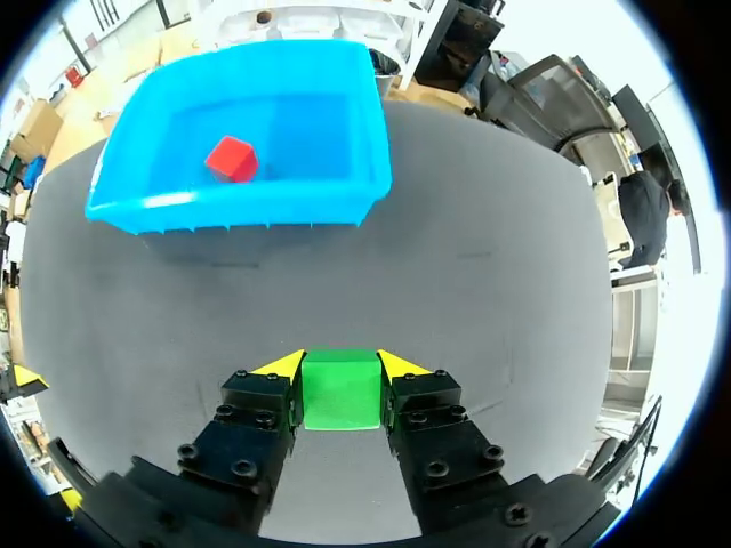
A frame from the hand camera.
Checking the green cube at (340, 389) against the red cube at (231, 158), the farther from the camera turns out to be the red cube.
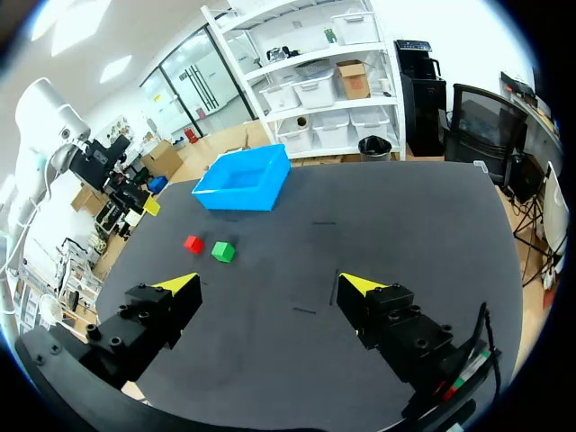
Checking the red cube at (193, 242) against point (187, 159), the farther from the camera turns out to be point (187, 159).
